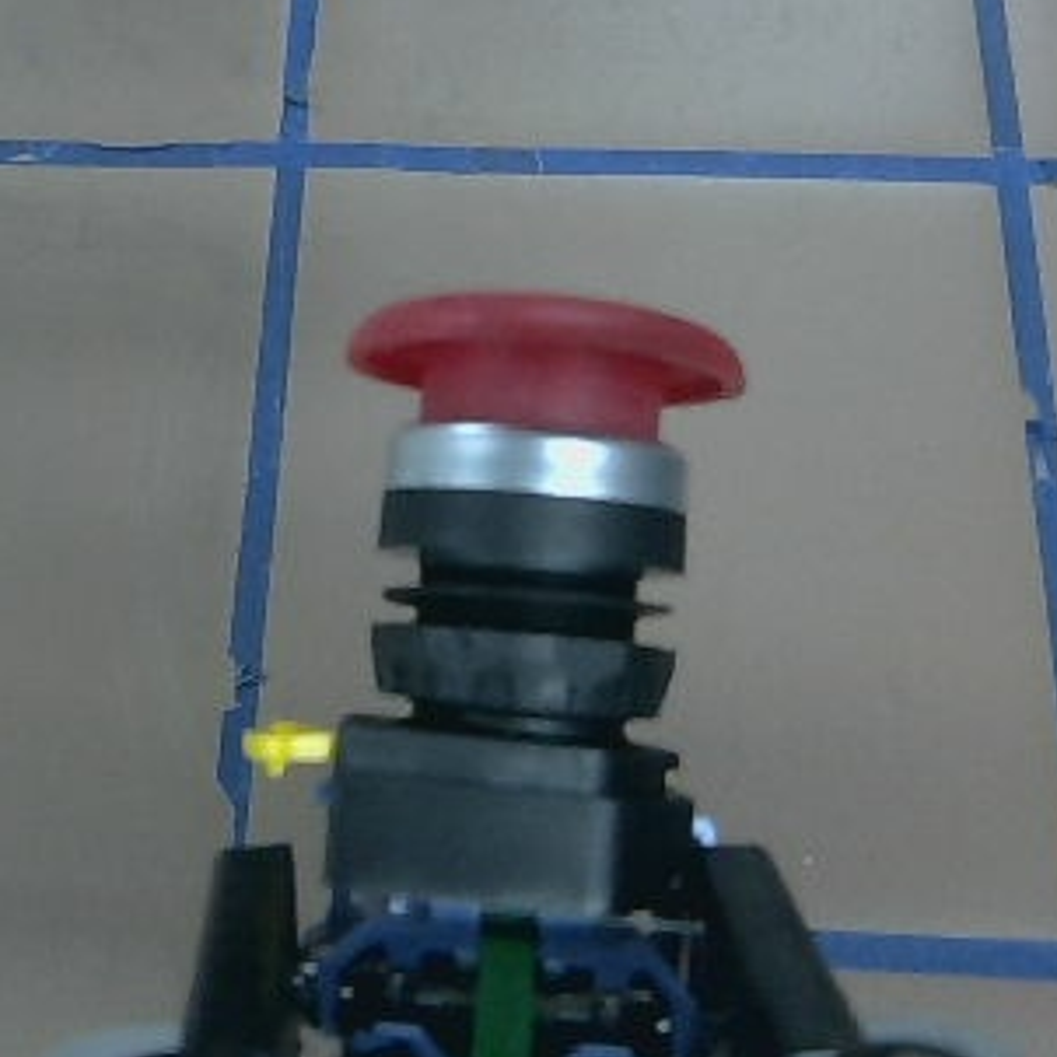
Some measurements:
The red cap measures 0.5 inches across.
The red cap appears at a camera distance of 5.6 inches.
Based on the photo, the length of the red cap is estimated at 1.4 inches.
